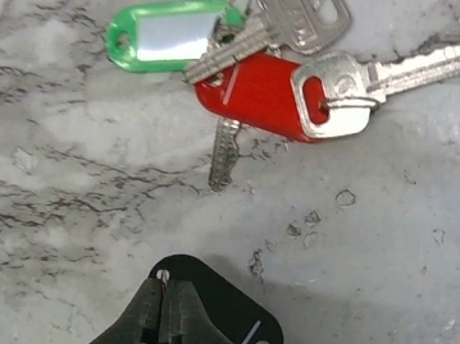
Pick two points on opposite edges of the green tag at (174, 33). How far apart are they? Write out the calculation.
Real size: about 2.3 cm
Edge pixels: (173, 1), (177, 70)
Apparent size = sqrt((177 - 173)^2 + (70 - 1)^2) = 69 px
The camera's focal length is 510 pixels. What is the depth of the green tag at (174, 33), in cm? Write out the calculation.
Distance = focal length * real size / apparent size = 510 * 2.3 / 69 = 17.0 cm
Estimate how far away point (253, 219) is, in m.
0.166
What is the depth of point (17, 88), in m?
0.194
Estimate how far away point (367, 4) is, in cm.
14.7
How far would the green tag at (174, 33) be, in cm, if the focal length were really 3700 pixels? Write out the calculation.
Distance = focal length * real size / apparent size = 3700 * 2.3 / 69 = 123.3 cm
